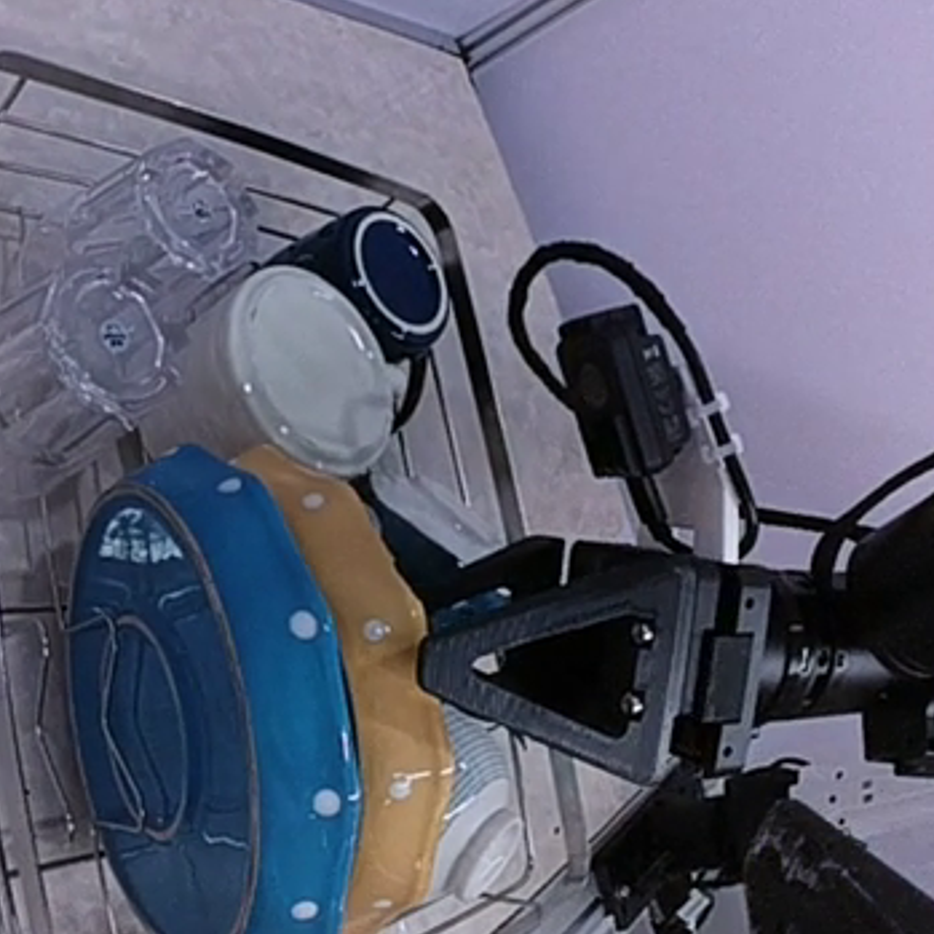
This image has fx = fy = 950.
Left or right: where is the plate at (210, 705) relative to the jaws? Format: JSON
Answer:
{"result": "left"}
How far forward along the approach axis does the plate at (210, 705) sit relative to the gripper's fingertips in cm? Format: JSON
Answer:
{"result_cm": 14.3}
